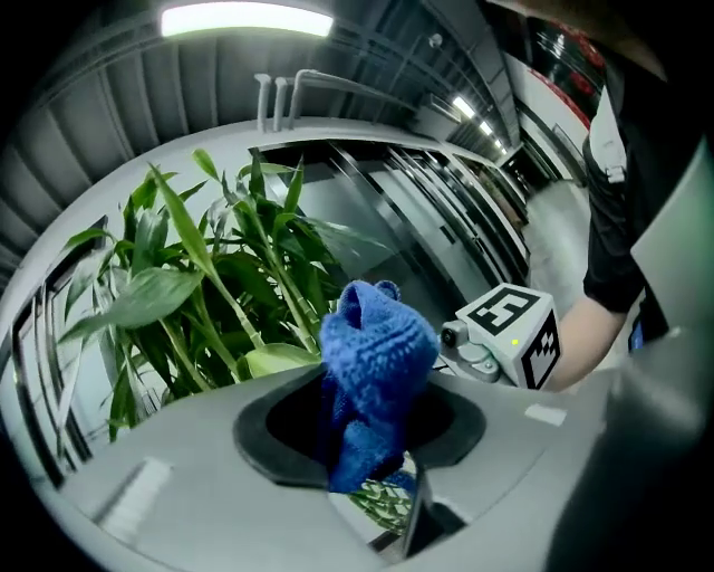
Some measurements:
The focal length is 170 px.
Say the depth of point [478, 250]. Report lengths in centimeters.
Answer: 149.5
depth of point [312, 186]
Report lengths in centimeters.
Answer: 111.8
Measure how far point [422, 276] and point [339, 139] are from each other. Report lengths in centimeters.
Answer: 142.7
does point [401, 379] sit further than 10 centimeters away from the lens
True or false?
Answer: False.
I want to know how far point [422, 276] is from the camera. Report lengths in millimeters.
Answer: 1172
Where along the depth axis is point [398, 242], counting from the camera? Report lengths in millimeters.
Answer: 1204
